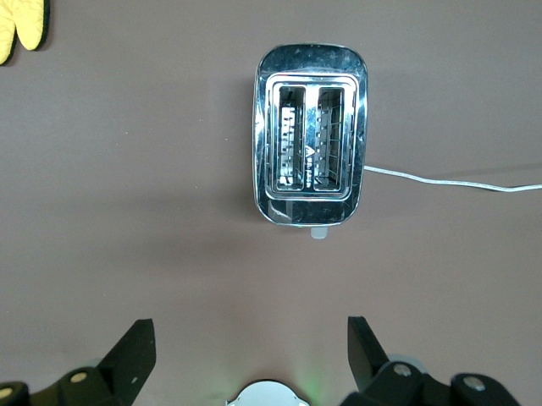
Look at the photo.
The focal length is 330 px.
What is the distance between the camera and the point at [445, 211]?
Answer: 0.64 m
Distance of the point at [225, 389] from the lens?
Answer: 0.72 m
Estimate the camera's range to the point at [405, 258].
Answer: 0.66 m
Depth of the point at [453, 272] from the viewer?
Answer: 0.67 m
How far back from the lens is the point at [523, 216]?
Answer: 0.64 m
I need the actual distance from the point at [523, 216] to the point at [174, 81], not the on-screen one.
Answer: 0.72 m
Distance from camera to the point at [174, 81]: does it exceed 0.4 m? (yes/no)
Answer: Yes
i need the depth for the point at [85, 53]
Answer: 0.58 m
